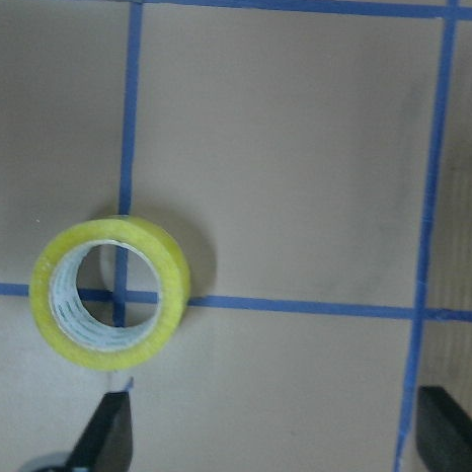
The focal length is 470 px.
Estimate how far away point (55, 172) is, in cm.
37.6
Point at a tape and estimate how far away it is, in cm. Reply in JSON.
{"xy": [93, 344], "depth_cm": 34.3}
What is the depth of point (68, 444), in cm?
39.6
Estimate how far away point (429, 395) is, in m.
0.138
